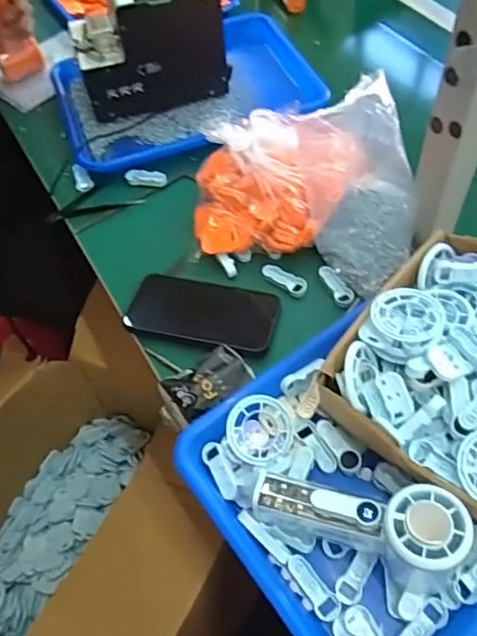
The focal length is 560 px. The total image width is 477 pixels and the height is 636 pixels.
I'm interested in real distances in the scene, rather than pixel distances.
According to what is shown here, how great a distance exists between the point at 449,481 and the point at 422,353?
0.316ft

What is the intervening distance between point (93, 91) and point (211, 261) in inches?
10.75

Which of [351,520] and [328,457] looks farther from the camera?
[328,457]

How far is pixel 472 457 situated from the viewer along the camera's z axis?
39.9 cm

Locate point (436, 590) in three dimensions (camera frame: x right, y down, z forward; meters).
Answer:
(0.146, 0.201, 0.410)

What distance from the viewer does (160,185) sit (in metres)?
0.674

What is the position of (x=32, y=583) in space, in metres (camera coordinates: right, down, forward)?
(-0.290, 0.376, 0.825)

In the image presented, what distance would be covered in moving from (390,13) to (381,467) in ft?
2.838

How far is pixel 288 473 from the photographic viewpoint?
0.457 metres

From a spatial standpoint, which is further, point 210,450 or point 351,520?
point 210,450

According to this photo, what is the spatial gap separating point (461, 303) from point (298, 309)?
0.550 feet

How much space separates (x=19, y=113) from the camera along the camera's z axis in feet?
2.540

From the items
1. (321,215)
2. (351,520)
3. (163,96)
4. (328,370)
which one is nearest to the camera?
(351,520)

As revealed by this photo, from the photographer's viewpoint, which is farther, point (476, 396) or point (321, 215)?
point (321, 215)

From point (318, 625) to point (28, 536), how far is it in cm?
59.5

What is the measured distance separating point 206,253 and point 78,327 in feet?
1.060

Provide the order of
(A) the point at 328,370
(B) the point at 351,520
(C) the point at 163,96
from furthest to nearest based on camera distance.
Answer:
1. (C) the point at 163,96
2. (A) the point at 328,370
3. (B) the point at 351,520

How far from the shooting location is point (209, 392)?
0.493 metres

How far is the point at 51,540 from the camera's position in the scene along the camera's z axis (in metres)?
0.860

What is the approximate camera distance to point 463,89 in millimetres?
432

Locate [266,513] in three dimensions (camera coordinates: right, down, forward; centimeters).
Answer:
(2.2, 15.3, 44.3)

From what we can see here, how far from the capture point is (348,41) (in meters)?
1.081

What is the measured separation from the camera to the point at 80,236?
2.181 ft
